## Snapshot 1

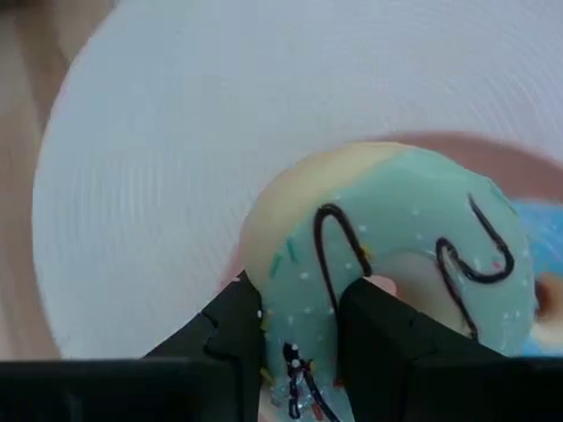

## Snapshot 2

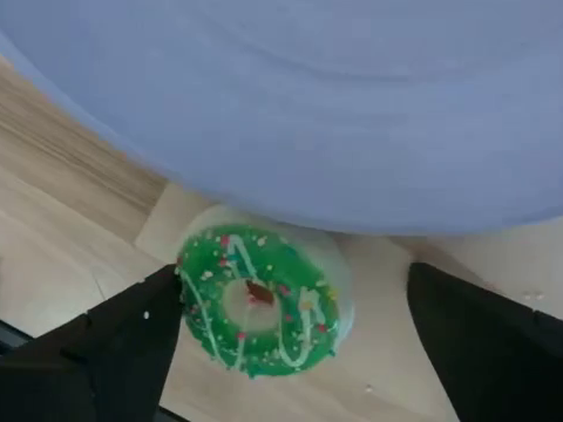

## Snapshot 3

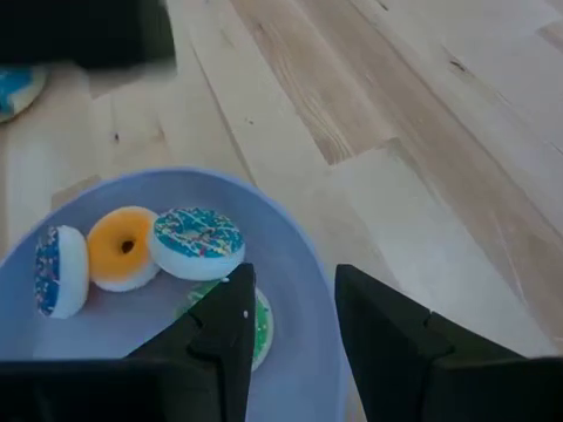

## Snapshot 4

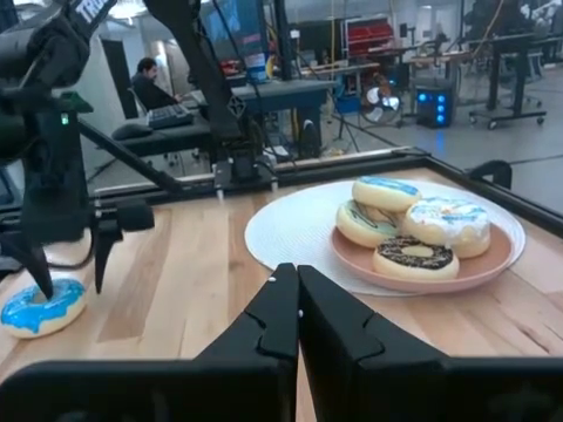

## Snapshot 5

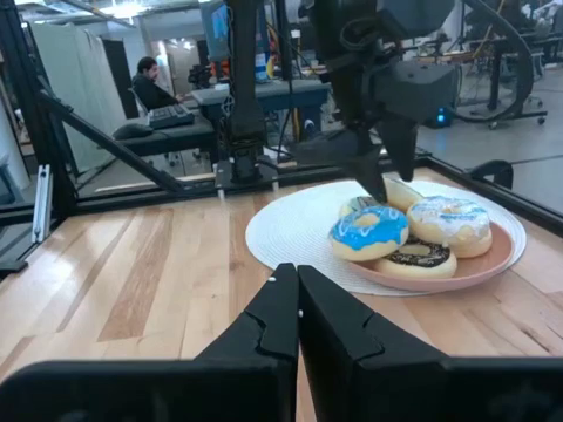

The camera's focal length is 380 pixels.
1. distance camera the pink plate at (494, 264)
approximately 0.404 m
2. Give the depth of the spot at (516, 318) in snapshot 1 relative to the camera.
approximately 0.098 m
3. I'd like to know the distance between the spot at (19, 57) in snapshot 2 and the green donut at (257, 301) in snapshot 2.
approximately 0.071 m
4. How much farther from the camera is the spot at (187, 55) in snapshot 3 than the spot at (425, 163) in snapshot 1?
0.200 m
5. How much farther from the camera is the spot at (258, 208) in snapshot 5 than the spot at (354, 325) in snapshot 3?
0.571 m
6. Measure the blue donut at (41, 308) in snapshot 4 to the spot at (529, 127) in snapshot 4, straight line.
approximately 4.399 m
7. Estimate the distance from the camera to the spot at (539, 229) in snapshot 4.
approximately 0.493 m
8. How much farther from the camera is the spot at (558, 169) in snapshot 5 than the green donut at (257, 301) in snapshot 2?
2.732 m
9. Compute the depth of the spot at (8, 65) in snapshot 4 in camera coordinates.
approximately 0.336 m
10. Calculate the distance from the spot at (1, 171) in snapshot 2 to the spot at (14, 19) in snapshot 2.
approximately 0.052 m
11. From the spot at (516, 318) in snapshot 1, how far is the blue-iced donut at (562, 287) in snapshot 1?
approximately 0.072 m
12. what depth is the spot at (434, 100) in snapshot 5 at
approximately 0.329 m
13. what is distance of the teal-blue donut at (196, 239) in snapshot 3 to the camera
approximately 0.180 m
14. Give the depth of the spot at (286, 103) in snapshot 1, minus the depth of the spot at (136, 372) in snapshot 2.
0.136 m
